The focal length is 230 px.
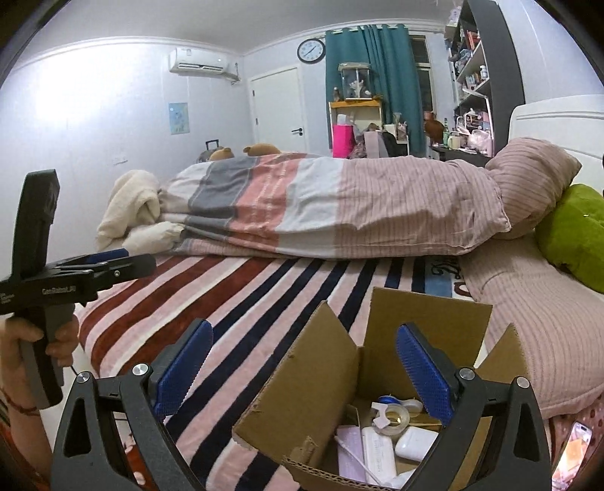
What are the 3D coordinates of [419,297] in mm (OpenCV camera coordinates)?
(113, 38, 199)

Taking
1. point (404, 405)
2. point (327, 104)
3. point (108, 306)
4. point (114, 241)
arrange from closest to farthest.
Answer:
point (404, 405) → point (108, 306) → point (114, 241) → point (327, 104)

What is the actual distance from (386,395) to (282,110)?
352.7 centimetres

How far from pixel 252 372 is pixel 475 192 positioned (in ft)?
1.841

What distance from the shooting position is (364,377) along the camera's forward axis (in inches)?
9.68

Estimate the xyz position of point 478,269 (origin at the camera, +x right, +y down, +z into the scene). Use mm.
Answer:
(404, 28, 419)

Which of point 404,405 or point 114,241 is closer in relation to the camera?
point 404,405

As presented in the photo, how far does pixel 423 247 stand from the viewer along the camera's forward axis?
18.90 inches

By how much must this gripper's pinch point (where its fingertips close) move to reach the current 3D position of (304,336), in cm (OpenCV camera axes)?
(0.1, 2.7, 5.1)

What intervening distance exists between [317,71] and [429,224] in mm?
3091

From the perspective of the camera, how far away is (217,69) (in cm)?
220.8

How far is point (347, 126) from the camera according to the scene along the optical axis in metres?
2.312

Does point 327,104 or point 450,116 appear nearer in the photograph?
point 450,116

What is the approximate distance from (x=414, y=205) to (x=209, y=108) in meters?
3.057

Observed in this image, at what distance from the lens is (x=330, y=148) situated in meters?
2.870

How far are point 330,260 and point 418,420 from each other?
0.474 metres

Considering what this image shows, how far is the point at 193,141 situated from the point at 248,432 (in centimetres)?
301.8

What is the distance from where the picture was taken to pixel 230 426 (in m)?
0.241

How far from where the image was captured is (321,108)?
264.3 centimetres

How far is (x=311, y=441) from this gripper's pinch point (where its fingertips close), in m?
0.119

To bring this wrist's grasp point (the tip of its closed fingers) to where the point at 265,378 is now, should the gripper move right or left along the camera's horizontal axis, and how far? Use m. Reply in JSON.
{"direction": "left", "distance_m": 0.056}

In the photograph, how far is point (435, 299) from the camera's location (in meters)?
0.192

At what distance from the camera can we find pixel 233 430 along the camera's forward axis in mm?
107

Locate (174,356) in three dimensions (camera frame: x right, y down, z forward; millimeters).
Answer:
(-50, 39, 76)

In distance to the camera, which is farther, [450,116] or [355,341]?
[450,116]

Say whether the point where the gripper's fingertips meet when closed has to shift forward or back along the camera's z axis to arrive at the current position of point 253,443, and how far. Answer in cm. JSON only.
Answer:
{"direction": "back", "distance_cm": 2.0}

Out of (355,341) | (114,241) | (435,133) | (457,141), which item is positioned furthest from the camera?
(435,133)
